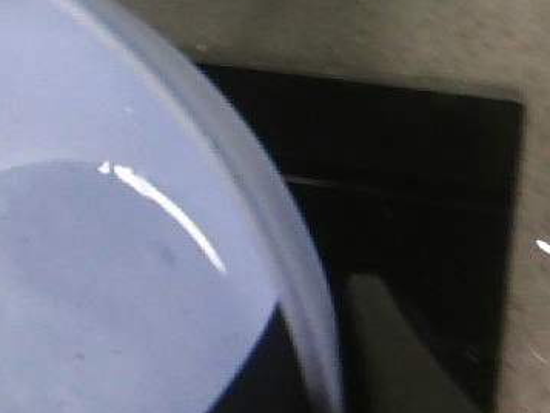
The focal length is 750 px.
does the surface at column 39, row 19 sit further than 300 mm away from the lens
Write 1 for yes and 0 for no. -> 0
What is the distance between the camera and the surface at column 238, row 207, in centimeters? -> 13.4 cm
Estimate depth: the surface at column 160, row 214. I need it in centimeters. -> 15.6 cm
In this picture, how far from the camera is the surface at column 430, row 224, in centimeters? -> 32.6 cm
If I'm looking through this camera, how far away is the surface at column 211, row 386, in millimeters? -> 153 mm
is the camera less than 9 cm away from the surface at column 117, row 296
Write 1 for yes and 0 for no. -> 0
